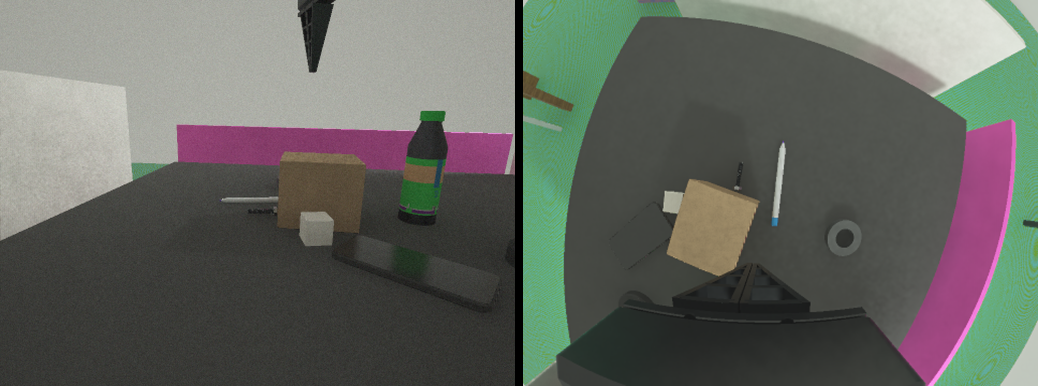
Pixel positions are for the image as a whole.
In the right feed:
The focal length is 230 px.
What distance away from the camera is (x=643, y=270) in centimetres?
35.1

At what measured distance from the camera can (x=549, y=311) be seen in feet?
3.256

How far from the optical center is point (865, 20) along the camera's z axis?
38.6cm

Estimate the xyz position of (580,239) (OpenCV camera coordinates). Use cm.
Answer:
(-42.4, 10.0, 34.0)

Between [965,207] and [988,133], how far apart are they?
19.1 cm

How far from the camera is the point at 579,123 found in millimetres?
1015

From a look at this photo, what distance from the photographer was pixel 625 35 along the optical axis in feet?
3.359

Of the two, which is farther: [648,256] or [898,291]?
[898,291]

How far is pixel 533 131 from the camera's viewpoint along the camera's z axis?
97.3cm

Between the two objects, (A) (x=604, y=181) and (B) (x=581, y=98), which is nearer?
(A) (x=604, y=181)

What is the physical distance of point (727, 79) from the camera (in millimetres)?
357

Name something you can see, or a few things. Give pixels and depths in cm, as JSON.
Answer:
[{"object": "block", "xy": [672, 202], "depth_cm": 32.3}, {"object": "box", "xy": [711, 226], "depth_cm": 26.9}, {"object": "bolt", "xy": [739, 176], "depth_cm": 35.1}, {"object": "pen", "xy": [779, 185], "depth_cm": 35.5}]

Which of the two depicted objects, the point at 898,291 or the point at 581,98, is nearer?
the point at 898,291

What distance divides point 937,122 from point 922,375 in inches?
22.14

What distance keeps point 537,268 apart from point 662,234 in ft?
6.441

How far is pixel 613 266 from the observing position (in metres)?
0.346

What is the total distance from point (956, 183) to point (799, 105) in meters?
0.375

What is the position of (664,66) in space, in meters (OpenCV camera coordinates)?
(-0.222, -0.244, 0.348)
